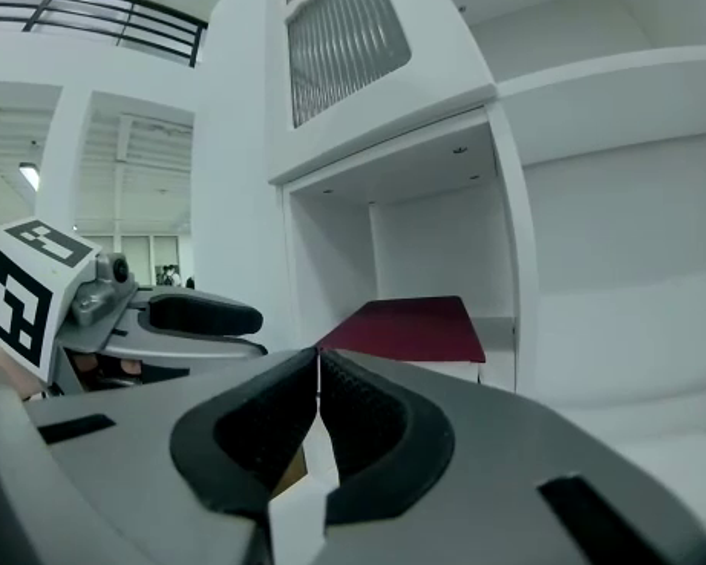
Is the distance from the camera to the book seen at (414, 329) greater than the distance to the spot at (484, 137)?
Yes
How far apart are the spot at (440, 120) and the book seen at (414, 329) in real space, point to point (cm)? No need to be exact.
21
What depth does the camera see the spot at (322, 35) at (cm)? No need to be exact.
21
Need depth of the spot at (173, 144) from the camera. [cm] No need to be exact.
168
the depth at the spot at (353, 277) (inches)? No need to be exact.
17
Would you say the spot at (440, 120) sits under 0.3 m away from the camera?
Yes
